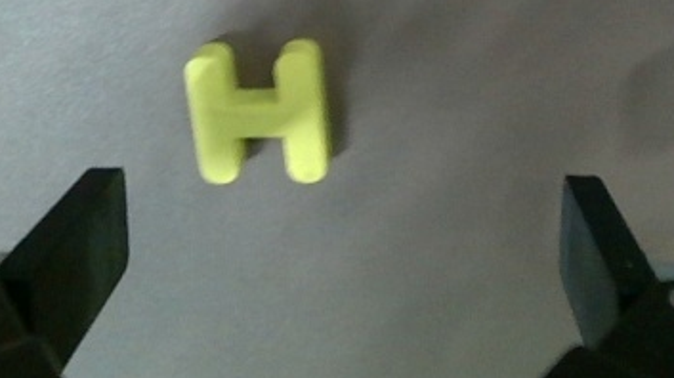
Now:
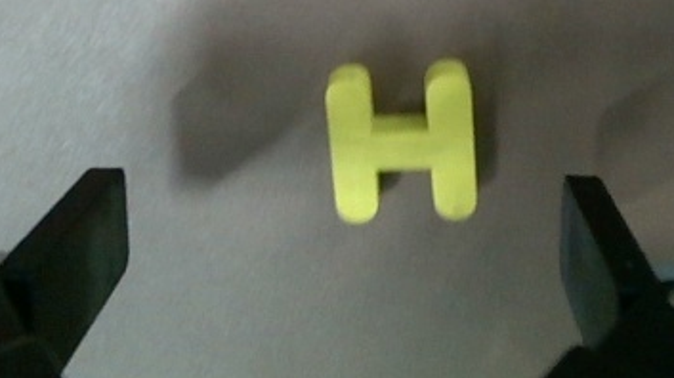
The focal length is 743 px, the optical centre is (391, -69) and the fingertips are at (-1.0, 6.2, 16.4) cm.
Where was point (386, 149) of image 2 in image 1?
[243, 120]
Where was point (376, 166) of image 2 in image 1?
[235, 135]
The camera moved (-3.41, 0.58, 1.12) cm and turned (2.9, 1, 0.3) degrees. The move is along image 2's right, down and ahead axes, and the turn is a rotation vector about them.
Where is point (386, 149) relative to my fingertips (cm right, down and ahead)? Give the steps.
Same point in image 1: (243, 120)
Lens distortion: small
Without the rotation = (243, 120) rotated by (-2.9, -1, -0.3) degrees = (228, 162)
Disparity in x = 228 - 386 = -158 px
Pixels from centre = 228 - 391 = -163 px
Depth = (focal length × move right - pixels from centre × move ahead) / disparity = (743 × (-3.41) - (-163) × 1.12) / (-158) = (-2533.63 - (-182.56)) / (-158) = -2351.07 / (-158) = 14.9 cm
Right of the camera = (x - centre x) × depth / focal length = (386 - 391) × 14.9 / 743 = -0.1 cm
Down from the camera = (y - centre y) × depth / focal length = (149 - (-69)) × 14.9 / 743 = 4.4 cm
From the fingertips = (right, down, depth) - fingertips = (-0.1, 4.4, 14.9) - (-1.0, 6.2, 16.4) = (0.9, -1.8, -1.5) cm
Between the fingers? no
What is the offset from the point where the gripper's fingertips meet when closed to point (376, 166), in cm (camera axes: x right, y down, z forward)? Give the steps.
Same point in image 1: (235, 135)
Lens distortion: small
Without the rotation = (235, 135) rotated by (-2.9, -1, -0.3) degrees = (220, 178)
Disparity in x = 220 - 376 = -156 px
Pixels from centre = 220 - 391 = -171 px
Depth = (focal length × move right - pixels from centre × move ahead) / disparity = (743 × (-3.41) - (-171) × 1.12) / (-156) = (-2533.63 - (-191.52)) / (-156) = -2342.11 / (-156) = 15.0 cm
Right of the camera = (x - centre x) × depth / focal length = (376 - 391) × 15.0 / 743 = -0.3 cm
Down from the camera = (y - centre y) × depth / focal length = (166 - (-69)) × 15.0 / 743 = 4.7 cm
From the fingertips = (right, down, depth) - fingertips = (-0.3, 4.7, 15.0) - (-1.0, 6.2, 16.4) = (0.7, -1.5, -1.4) cm
Between the fingers? maybe
